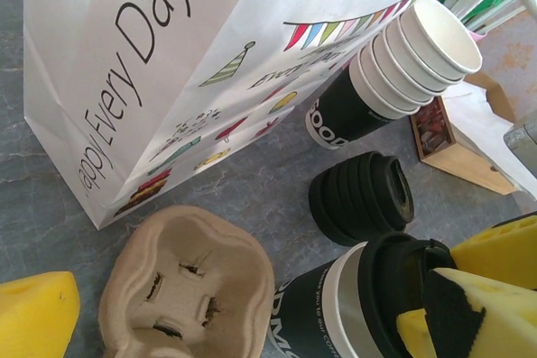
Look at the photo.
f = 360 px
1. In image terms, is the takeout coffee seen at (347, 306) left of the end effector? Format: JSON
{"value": false}
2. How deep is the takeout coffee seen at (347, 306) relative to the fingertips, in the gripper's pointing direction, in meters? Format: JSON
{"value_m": 0.083}
